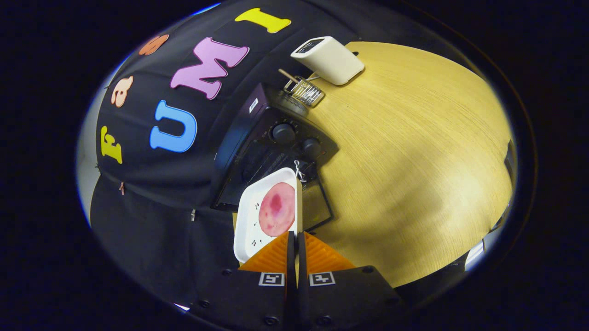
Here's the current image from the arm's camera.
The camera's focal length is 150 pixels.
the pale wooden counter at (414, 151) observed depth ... 20.0 cm
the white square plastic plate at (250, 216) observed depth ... 24.4 cm
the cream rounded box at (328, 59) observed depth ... 26.7 cm
